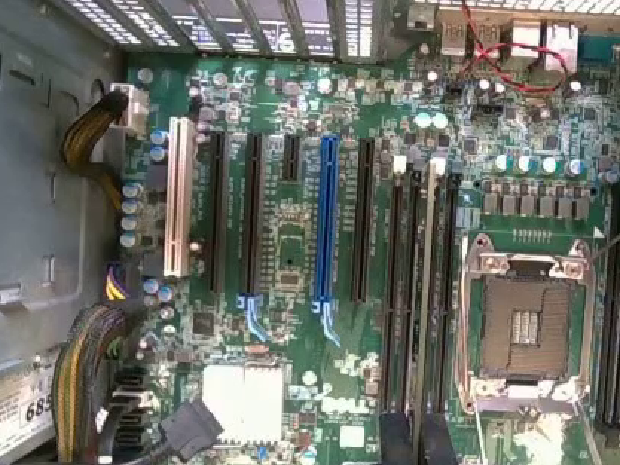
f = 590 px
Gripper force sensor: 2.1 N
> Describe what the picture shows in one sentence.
It shows a green motherboard inside an open metal computer case, with expansion slots, a processor socket and bundles of cables on the left.
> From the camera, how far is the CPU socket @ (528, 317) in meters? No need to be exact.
0.32 m
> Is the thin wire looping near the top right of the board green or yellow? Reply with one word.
Red
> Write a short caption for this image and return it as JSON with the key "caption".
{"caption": "Inside a desktop computer, with the circuit board and cables exposed"}
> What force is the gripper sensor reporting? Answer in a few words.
2.1 N
